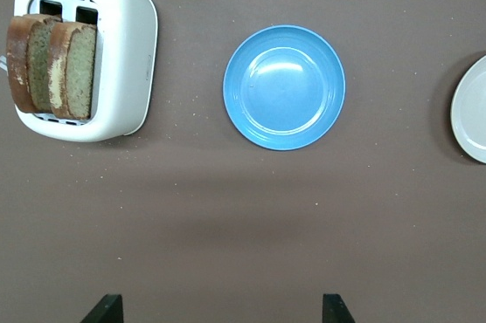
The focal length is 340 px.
Taken left-right from the claw, the bread slice at column 73, row 38 is located 16.6 cm to the left.
The fingertips would draw even with the bread slice at column 73, row 38 after a forward move of 19.7 cm.
